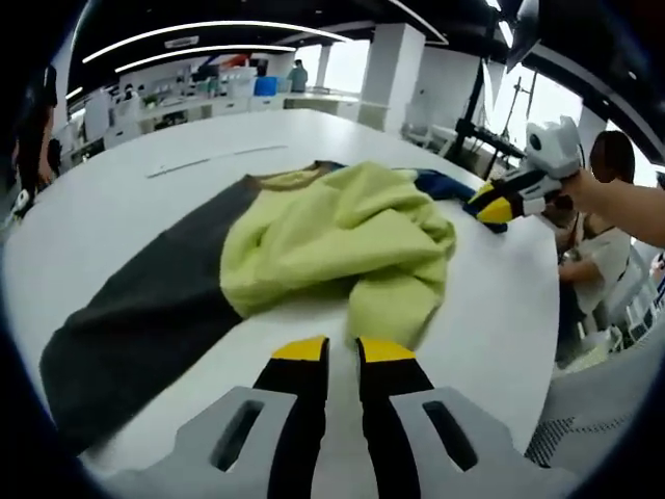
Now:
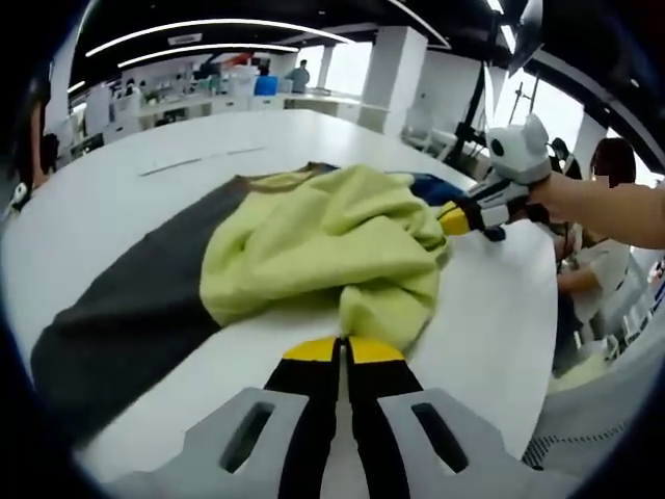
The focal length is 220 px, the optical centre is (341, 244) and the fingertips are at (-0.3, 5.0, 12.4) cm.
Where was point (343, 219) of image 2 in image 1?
[354, 214]
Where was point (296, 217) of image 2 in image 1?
[310, 213]
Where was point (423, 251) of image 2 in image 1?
[431, 241]
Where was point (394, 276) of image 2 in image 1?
[405, 263]
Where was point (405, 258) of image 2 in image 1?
[415, 247]
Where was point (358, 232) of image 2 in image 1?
[369, 225]
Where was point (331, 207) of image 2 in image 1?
[343, 202]
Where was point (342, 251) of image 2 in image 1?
[355, 242]
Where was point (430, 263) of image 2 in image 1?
[439, 252]
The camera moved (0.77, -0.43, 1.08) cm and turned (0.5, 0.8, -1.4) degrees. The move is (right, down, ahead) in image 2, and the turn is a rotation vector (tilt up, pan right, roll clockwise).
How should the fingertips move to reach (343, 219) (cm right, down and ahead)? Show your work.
Same point in image 1: (354, 214)
Lens distortion: small
With the camera's turn undone = (354, 214) rotated by (-0.5, -0.8, 1.4) degrees = (352, 216)
Shift in x = 352 - 343 = 9 px, too small to triangulate
Depth ~ 18.7 cm
Right of the camera = (x - centre x) * depth / focal length = (343 - 341) * 18.7 / 220 = 0.2 cm
Down from the camera = (y - centre y) * depth / focal length = (219 - 244) * 18.7 / 220 = -2.1 cm
From the fingertips = (right, down, depth) - fingertips = (0.2, -2.1, 18.7) - (-0.3, 5.0, 12.4) = (0.5, -7.1, 6.3) cm
Would closing now pinch that exact spot? no
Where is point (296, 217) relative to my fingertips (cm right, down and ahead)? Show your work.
Same point in image 1: (310, 213)
Lens distortion: small
With the camera's turn undone = (310, 213) rotated by (-0.5, -0.8, 1.4) degrees = (308, 214)
Shift in x = 308 - 296 = 12 px
Pixels from centre = 308 - 341 = -33 px
Depth = (focal length * move right - pixels from centre * move ahead) / shift = (220 * 0.77 - (-33) * 1.08) / 12 = (169.4 - (-35.64)) / 12 = 205.04 / 12 = 17.1 cm
Right of the camera = (x - centre x) * depth / focal length = (296 - 341) * 17.1 / 220 = -3.5 cm
Down from the camera = (y - centre y) * depth / focal length = (217 - 244) * 17.1 / 220 = -2.1 cm
From the fingertips = (right, down, depth) - fingertips = (-3.5, -2.1, 17.1) - (-0.3, 5.0, 12.4) = (-3.2, -7.1, 4.7) cm
Would closing now pinch that exact spot? no
